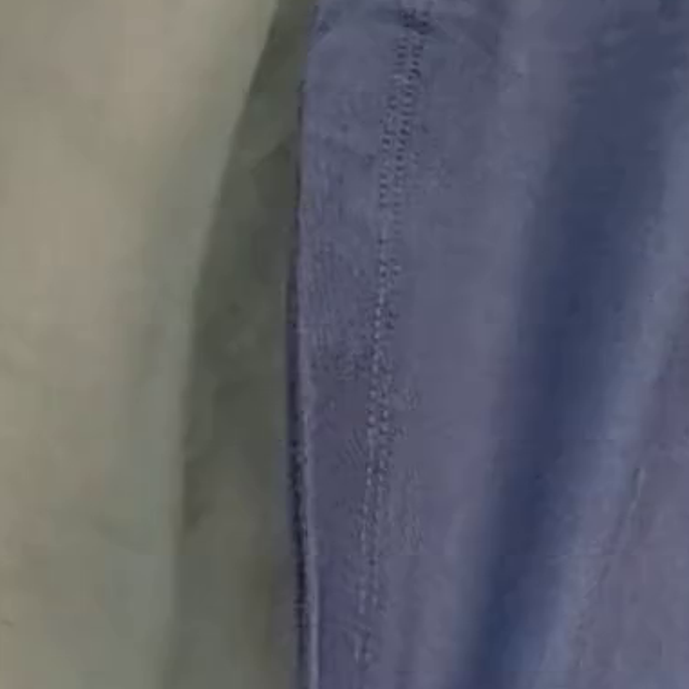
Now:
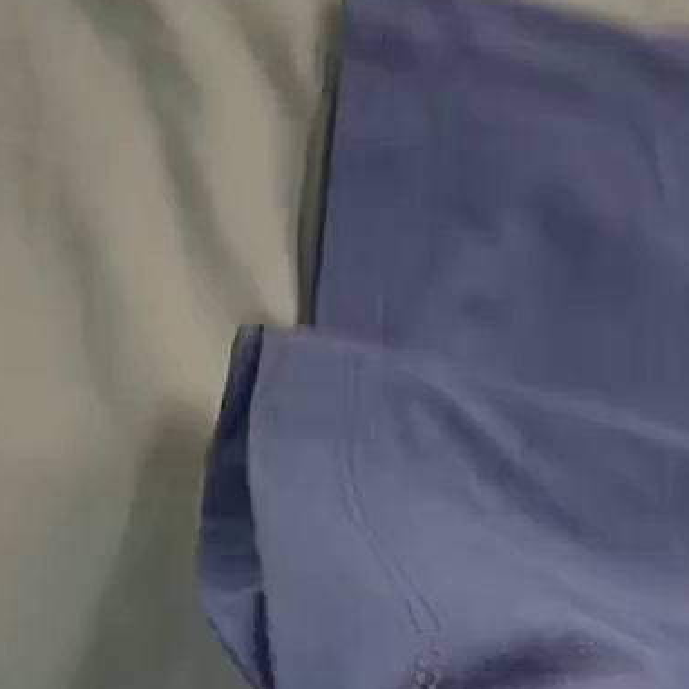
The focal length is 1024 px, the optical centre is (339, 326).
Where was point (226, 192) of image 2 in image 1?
out of view
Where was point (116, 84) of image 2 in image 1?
out of view
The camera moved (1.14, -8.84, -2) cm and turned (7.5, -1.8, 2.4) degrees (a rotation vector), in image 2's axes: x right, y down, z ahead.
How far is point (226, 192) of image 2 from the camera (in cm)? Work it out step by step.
Match in image 1: out of view, so can't triangulate
Estimated depth ≈ 27.4 cm
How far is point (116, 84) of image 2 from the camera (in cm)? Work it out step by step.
Match in image 1: out of view, so can't triangulate
Estimated depth ≈ 29.4 cm
